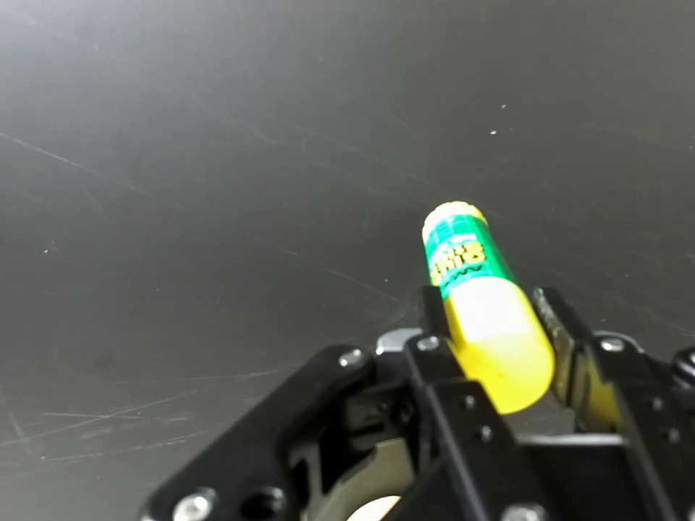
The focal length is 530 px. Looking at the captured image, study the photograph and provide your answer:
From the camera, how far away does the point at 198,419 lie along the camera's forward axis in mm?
334

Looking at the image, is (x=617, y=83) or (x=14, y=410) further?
(x=14, y=410)

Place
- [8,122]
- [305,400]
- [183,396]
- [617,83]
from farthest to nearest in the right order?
[183,396], [8,122], [617,83], [305,400]

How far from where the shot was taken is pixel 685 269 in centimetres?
27.1

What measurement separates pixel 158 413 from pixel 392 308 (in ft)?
0.524

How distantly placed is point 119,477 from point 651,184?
364 millimetres

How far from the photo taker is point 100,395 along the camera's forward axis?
0.333 m

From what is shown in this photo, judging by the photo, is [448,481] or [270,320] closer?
[448,481]

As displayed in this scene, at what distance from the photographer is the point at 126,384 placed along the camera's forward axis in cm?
32.8

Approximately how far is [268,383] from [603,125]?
0.758ft

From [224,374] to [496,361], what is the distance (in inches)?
8.37

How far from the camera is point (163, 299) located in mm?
303

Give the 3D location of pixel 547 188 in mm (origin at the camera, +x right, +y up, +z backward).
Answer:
(101, 37, -261)

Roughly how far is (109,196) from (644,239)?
0.277 metres

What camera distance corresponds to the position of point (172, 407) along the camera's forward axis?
0.332 metres

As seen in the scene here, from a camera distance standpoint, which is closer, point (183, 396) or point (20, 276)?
point (20, 276)

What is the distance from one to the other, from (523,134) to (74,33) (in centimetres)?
21.1

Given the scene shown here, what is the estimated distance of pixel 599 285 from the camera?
0.279m

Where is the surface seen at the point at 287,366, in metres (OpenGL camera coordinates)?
(-0.034, -0.062, -0.315)

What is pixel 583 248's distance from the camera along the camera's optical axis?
0.892 ft

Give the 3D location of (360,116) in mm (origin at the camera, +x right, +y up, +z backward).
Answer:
(7, 69, -255)

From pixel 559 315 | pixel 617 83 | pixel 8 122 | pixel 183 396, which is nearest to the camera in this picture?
pixel 559 315

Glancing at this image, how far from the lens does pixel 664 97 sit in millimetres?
239
